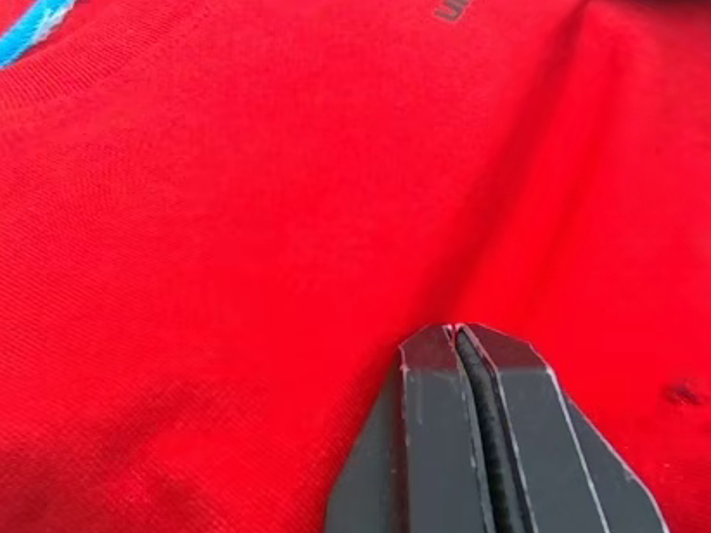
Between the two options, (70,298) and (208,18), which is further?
(208,18)

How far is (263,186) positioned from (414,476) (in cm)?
6.0

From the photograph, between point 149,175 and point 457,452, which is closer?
point 457,452

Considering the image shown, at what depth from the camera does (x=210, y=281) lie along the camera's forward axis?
9.6 centimetres

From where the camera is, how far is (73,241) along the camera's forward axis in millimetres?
97

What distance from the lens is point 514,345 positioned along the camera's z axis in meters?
0.079

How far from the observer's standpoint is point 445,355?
7.6 centimetres

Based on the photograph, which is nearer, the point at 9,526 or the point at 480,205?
the point at 9,526

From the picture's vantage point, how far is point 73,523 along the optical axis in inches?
2.93

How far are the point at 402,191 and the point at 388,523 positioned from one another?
0.200 feet

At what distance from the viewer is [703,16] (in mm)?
165

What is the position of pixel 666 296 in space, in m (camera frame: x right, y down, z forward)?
(0.048, 0.005, 0.103)

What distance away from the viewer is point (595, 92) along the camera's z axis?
13.8 cm

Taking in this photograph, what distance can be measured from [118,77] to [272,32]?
0.030 metres

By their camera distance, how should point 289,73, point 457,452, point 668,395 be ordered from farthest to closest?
point 289,73
point 668,395
point 457,452

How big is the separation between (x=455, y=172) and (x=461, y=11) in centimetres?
4.9

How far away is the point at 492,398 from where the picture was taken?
70mm

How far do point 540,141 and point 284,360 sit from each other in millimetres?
66

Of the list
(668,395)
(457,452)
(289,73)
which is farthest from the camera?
(289,73)

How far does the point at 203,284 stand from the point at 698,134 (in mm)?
102

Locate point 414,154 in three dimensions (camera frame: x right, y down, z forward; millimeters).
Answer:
(10, -19, 115)

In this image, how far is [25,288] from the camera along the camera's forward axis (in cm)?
9.2

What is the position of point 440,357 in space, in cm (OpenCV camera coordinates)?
(0.9, 1.0, 7.6)
